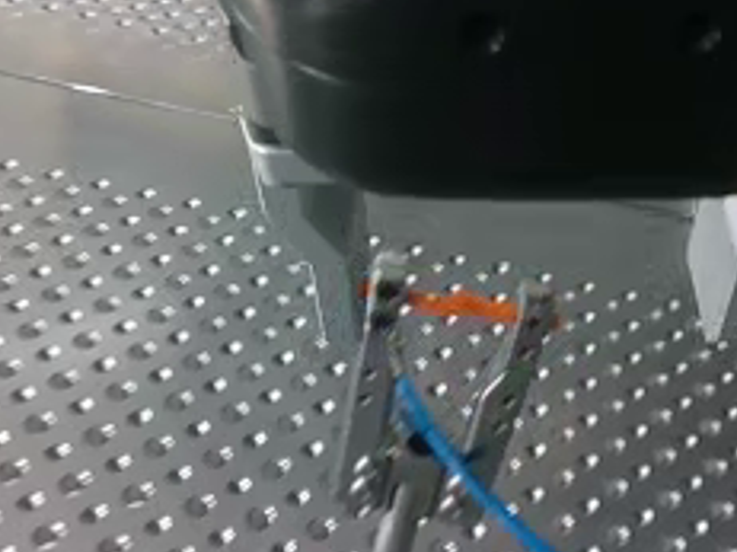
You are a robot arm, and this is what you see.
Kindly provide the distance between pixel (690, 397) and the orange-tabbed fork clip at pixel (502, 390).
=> 236 mm
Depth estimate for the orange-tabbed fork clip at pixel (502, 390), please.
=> 176 mm
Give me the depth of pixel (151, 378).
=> 361 mm
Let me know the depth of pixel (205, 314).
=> 385 mm
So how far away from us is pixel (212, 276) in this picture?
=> 403 mm
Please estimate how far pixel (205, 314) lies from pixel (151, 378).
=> 36 mm
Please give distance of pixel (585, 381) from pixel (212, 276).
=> 158 mm
